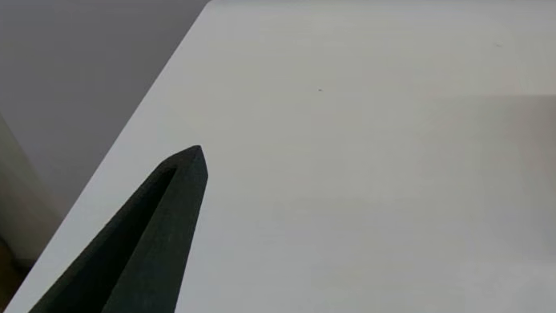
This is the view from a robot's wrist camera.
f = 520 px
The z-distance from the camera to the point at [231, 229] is 39.0 cm.
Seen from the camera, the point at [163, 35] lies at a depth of 77.9 cm.
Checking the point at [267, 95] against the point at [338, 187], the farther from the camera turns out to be the point at [267, 95].
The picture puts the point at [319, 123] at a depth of 48.3 cm.
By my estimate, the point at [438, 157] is 42.6 cm from the camera.
